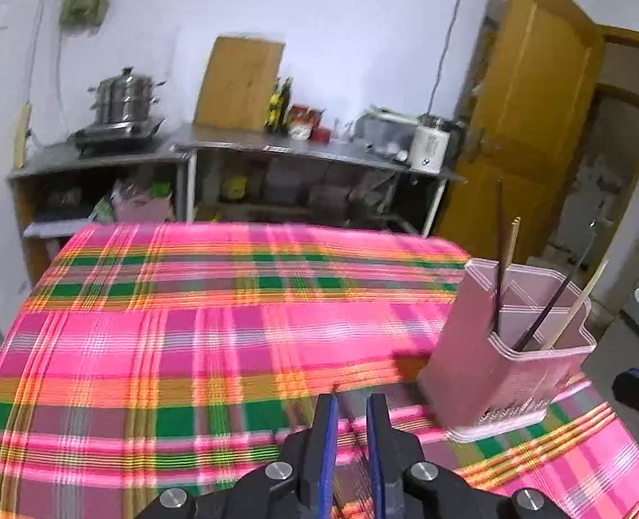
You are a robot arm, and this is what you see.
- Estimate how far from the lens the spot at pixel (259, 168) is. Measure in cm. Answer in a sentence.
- Relative to the camera, the spot at pixel (259, 168) sits at a depth of 152.1 cm.
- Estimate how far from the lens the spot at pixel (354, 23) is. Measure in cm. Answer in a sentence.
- Relative to the camera, the spot at pixel (354, 23) sits at a depth of 137.1 cm.
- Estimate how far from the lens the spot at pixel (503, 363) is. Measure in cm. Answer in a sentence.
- Relative to the camera, the spot at pixel (503, 363) sits at a depth of 23.1 cm.
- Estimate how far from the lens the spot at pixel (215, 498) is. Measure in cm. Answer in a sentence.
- Relative to the camera, the spot at pixel (215, 498) sits at a depth of 6.3 cm.
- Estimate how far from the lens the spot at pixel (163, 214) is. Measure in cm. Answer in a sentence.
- Relative to the camera, the spot at pixel (163, 214) sits at a depth of 116.4 cm.
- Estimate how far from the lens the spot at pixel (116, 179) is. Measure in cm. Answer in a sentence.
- Relative to the camera, the spot at pixel (116, 179) sits at a depth of 114.0 cm.
